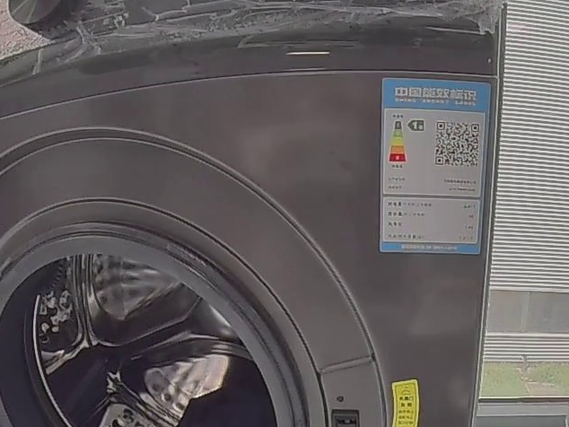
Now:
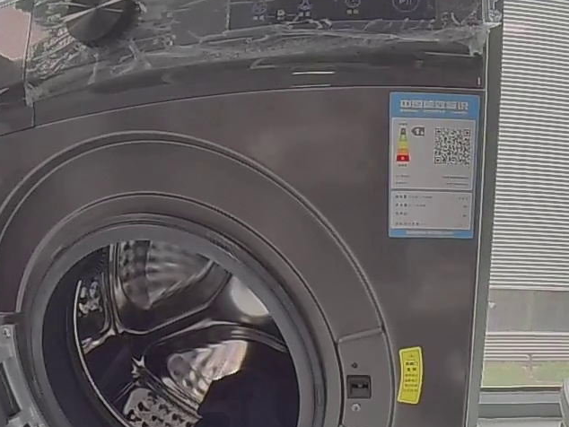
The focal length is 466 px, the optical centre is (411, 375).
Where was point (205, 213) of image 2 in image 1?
[167, 221]
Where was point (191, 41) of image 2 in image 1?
[146, 20]
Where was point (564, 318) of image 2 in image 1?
[565, 326]
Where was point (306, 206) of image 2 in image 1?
[282, 214]
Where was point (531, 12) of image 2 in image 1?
[527, 12]
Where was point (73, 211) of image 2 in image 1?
[21, 220]
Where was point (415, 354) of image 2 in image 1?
[410, 388]
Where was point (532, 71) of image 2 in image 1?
[528, 74]
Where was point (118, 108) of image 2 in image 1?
[66, 101]
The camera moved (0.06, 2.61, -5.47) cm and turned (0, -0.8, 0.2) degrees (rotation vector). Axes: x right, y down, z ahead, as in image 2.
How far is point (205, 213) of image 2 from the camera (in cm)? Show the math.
In image 1: (167, 221)
Lens distortion: too large to triangulate
Estimated depth ≈ 35.5 cm
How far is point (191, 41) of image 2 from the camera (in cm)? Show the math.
In image 1: (146, 20)
Lens distortion: too large to triangulate
Estimated depth ≈ 27.9 cm
